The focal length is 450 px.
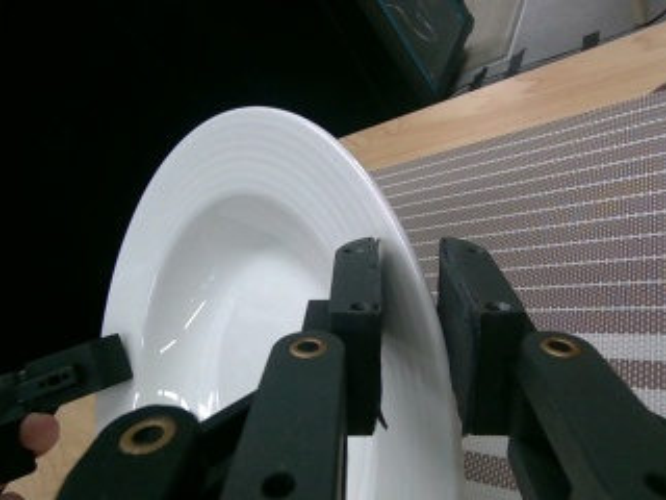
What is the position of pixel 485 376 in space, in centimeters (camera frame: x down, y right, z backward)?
(2.1, 2.5, -7.3)

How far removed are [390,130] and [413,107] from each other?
1.098 meters

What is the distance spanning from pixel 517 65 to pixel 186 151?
1.564 metres

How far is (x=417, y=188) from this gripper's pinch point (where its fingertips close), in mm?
225

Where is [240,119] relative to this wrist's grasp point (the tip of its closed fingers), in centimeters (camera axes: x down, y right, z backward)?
(-5.3, -5.0, -4.6)

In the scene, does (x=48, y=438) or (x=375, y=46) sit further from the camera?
(x=375, y=46)

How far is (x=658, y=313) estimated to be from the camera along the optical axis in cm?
17.0

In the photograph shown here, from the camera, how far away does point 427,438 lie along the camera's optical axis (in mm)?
80

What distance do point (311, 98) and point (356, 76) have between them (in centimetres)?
15.9

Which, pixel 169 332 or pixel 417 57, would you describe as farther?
pixel 417 57

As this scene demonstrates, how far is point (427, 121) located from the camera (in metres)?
0.373

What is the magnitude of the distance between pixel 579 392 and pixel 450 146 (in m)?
0.293

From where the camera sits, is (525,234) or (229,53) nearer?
(525,234)

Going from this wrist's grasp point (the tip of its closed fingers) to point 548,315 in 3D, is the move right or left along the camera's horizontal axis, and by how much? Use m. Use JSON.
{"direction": "right", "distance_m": 0.081}

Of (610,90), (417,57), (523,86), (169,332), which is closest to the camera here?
(169,332)

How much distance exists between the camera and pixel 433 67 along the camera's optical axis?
4.943 feet

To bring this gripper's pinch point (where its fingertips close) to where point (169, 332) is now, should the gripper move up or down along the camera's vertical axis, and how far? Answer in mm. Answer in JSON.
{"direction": "down", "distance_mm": 28}

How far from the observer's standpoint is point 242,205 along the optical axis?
17.0 centimetres

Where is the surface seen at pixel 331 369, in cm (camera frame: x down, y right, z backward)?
(1.7, 0.0, -6.3)

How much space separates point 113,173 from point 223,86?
0.402m

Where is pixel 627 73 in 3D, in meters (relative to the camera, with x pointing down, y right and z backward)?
(-0.106, 0.177, -0.256)

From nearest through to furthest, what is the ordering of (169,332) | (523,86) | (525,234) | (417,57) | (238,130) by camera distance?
(238,130), (169,332), (525,234), (523,86), (417,57)

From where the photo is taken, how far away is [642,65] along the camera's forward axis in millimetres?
252

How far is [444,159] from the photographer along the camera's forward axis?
0.325m

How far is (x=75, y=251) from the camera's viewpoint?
3.645ft

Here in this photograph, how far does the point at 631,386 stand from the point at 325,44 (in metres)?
1.354

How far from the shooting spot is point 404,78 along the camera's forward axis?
1.372m
